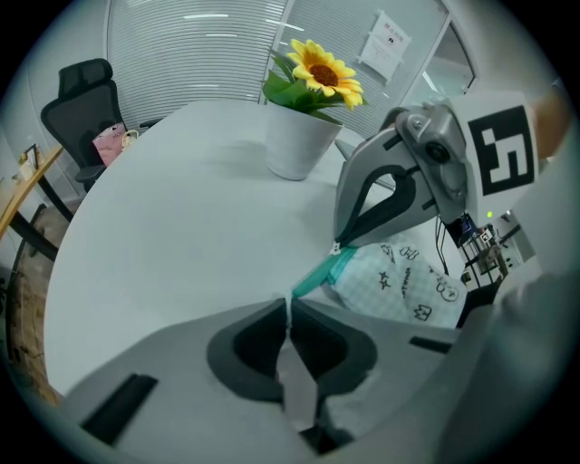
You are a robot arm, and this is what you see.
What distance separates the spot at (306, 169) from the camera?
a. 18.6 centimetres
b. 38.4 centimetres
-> a. 18.6 centimetres
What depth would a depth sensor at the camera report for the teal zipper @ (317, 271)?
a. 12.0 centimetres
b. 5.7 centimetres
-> a. 12.0 centimetres
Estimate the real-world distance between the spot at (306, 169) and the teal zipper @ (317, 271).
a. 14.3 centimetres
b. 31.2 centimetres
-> a. 14.3 centimetres
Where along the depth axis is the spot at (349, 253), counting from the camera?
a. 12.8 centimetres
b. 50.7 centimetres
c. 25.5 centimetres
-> a. 12.8 centimetres
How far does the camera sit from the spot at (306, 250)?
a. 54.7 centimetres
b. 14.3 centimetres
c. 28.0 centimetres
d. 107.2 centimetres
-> b. 14.3 centimetres
